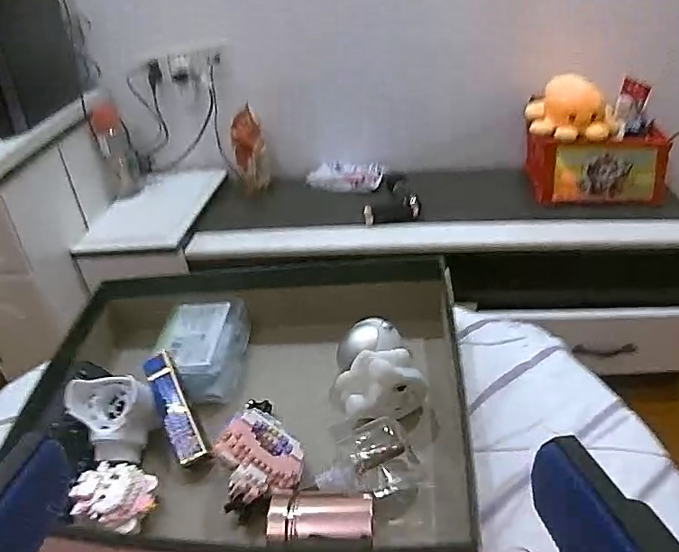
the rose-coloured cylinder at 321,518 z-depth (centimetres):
24.8
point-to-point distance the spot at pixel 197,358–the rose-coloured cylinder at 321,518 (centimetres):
16.7
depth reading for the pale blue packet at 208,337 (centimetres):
39.3
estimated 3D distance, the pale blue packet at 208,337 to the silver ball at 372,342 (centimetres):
12.4
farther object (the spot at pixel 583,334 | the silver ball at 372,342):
spot at pixel 583,334
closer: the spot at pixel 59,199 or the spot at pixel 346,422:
spot at pixel 346,422
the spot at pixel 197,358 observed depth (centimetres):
37.5
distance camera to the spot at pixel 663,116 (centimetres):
124.5
